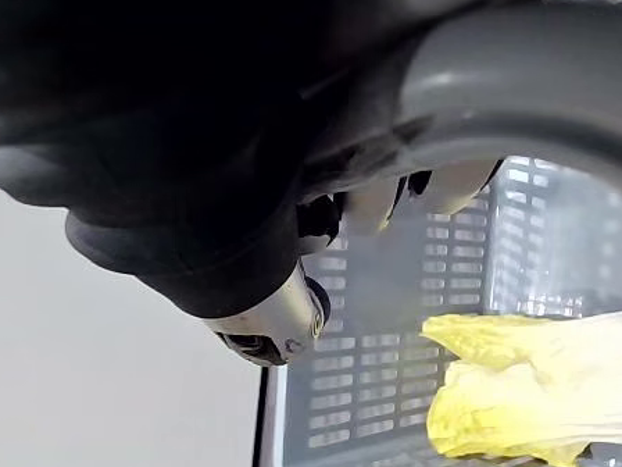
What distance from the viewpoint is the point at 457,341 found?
34.9cm

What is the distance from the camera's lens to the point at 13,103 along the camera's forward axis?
0.164ft

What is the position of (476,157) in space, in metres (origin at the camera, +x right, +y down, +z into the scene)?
(0.026, -0.012, 0.068)

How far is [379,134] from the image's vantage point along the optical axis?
70 millimetres

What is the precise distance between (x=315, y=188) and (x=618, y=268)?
29.6cm

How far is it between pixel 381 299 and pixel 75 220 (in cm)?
28.2

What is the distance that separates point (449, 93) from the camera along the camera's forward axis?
2.42 inches

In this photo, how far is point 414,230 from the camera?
34.0 cm

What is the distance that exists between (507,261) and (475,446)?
156 mm

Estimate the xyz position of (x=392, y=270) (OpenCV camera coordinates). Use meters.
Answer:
(0.064, 0.030, 0.334)

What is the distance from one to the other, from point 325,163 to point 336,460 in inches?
11.62

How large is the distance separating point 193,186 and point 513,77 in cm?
4.5

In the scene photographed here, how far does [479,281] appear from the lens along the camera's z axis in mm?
379

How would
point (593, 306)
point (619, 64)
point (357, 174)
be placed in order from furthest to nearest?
1. point (593, 306)
2. point (357, 174)
3. point (619, 64)

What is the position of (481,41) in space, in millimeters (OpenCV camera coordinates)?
(22, -25, 58)

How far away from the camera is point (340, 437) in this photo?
31.5cm

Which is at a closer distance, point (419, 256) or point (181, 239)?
point (181, 239)

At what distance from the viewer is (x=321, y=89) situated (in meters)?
0.070

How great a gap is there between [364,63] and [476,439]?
1.073 feet

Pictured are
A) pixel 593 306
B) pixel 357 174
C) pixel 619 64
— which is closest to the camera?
pixel 619 64

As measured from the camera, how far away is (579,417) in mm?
260

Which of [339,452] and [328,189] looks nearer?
[328,189]

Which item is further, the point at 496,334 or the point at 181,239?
the point at 496,334
